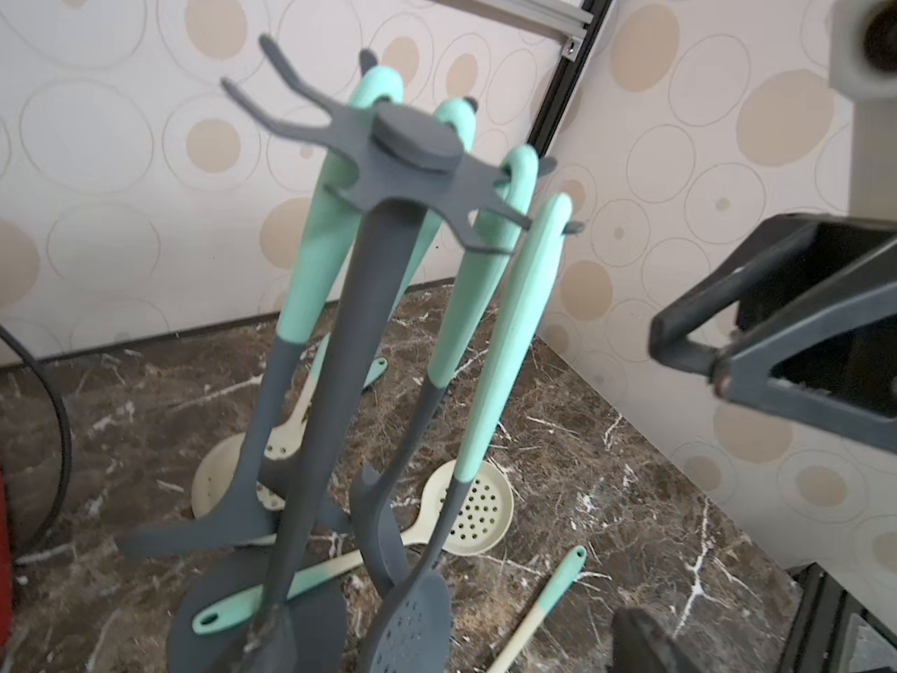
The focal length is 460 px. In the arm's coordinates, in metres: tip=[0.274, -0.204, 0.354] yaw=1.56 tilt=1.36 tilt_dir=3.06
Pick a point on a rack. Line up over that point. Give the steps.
Rack: at (414, 144)
Spot straight below the gripper: below the picture
Gap right in the picture ≈ -0.029 m
Gap up in the picture ≈ 0.092 m
Picture right, in the arm's axes = (cos(yaw), sin(yaw)) = (cos(1.56), sin(1.56)) = (0.011, 1.000)
Picture up, in the arm's axes = (-sin(yaw), cos(yaw)) = (-1.000, 0.011)
Move = gap right × picture right + gap up × picture up = -0.029 × (0.011, 1.000) + 0.092 × (-1.000, 0.011) = (-0.092, -0.028) m
Target = tip + move = (0.274, -0.204) + (-0.092, -0.028) = (0.182, -0.232) m
Length of the move = √((-0.092)² + (-0.028)²) = 0.096 m
Lined up before moving (within 0.02 m)? 0.096 ≥ 0.02, so no
